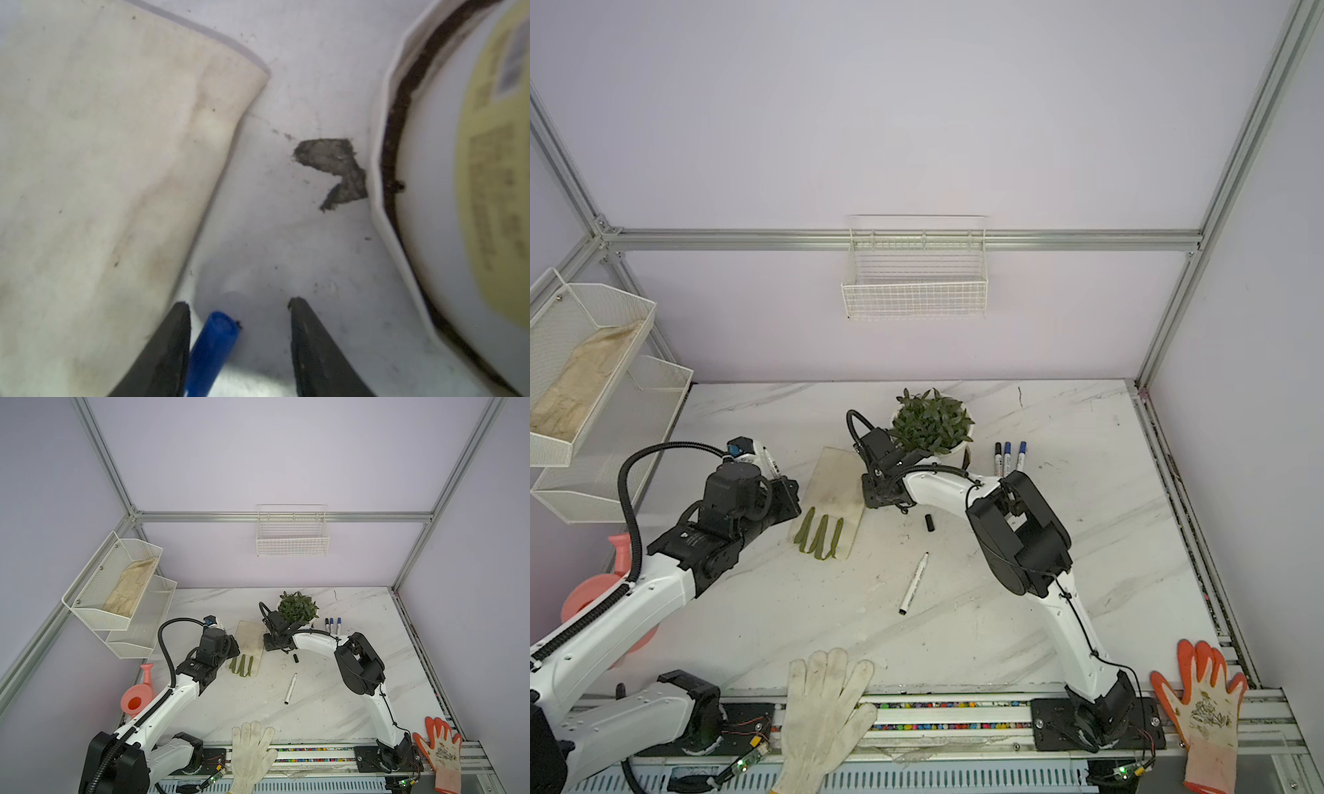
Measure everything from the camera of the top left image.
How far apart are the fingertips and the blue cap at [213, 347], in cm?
About 1.4 cm.
